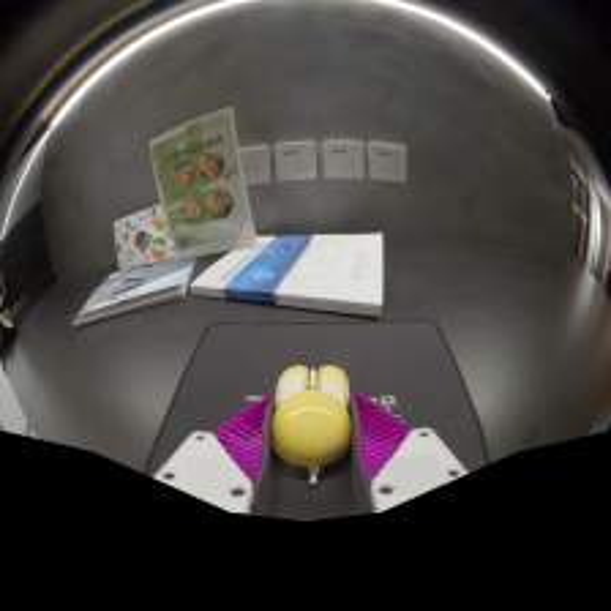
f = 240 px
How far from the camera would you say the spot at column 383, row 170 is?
Approximately 45.8 cm.
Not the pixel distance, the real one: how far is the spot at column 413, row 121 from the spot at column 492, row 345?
Estimated: 49.7 cm.
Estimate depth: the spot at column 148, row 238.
Looks like 51.6 cm.
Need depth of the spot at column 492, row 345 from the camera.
The spot at column 492, row 345 sits about 23.8 cm away.
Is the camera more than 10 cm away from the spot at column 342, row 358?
Yes.
